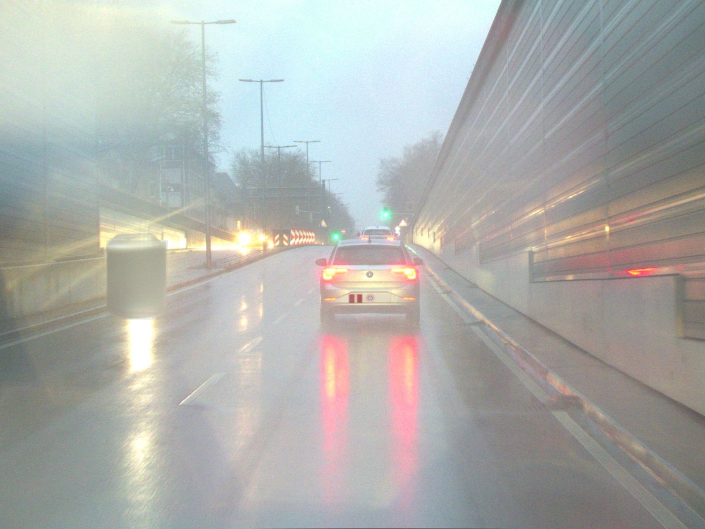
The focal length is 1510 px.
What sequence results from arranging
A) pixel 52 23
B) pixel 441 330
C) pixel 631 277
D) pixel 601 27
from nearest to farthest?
1. pixel 631 277
2. pixel 601 27
3. pixel 441 330
4. pixel 52 23

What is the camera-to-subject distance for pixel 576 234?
19719mm

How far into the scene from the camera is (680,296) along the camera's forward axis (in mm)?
12395

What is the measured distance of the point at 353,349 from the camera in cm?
2478

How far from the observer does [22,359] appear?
77.4 ft

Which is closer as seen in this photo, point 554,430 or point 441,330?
point 554,430

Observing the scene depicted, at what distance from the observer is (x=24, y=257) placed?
24.6 meters

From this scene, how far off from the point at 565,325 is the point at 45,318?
8922 mm

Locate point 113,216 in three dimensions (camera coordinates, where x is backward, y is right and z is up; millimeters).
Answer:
(-32148, -5070, 1019)

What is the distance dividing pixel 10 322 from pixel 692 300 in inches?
523

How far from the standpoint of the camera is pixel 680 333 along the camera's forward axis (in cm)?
1226

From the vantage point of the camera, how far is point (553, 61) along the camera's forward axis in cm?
2218

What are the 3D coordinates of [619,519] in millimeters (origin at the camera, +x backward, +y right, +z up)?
(-8348, 1479, -1399)

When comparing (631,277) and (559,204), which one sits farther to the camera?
(559,204)

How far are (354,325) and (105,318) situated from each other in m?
4.77

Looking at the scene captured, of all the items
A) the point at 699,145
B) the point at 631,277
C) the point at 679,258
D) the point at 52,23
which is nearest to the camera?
the point at 699,145

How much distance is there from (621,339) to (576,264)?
4203mm

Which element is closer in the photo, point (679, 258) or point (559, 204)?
point (679, 258)

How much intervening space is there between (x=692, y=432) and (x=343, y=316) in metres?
12.9

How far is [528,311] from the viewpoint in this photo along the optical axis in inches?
1043

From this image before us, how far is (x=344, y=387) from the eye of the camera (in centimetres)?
2468

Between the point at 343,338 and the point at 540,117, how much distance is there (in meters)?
4.79

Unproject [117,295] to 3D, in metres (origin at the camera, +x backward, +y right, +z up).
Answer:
(-31.52, -4.88, -0.63)
